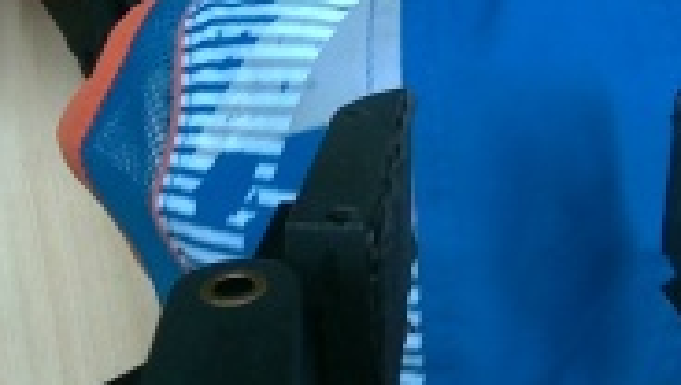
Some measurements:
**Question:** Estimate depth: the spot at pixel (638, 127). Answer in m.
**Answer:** 0.14 m.

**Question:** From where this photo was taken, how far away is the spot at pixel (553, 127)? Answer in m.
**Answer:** 0.14 m.

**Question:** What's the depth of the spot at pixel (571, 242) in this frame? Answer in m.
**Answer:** 0.14 m.

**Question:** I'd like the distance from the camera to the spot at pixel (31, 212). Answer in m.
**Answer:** 0.39 m.

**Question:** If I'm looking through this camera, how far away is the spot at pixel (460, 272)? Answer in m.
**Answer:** 0.14 m.

